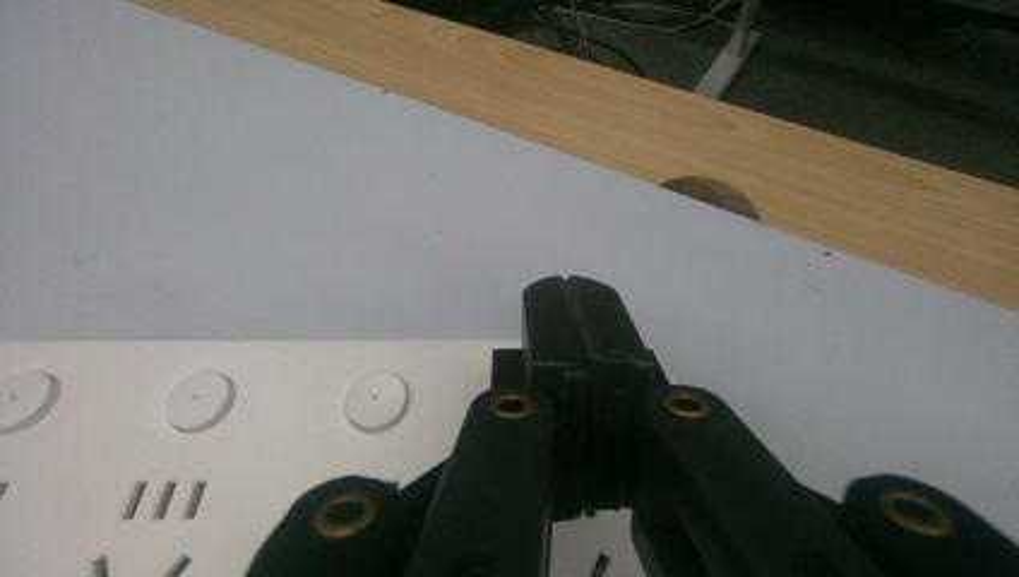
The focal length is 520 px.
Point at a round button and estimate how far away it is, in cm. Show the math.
Position in the image: (376, 397)
Edge pixels: (347, 401), (407, 401)
Size in pixels = 407 − 347 = 60 px
Physical size ≈ 1.4 cm
Distance from the camera = focal length × physical size ÷ size in pixels = 520 × 1.4 ÷ 60 = 12.1 cm
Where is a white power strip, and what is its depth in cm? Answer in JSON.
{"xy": [171, 438], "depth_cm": 11.8}
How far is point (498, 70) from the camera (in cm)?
29.0
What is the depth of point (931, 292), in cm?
18.1
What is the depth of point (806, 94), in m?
1.39
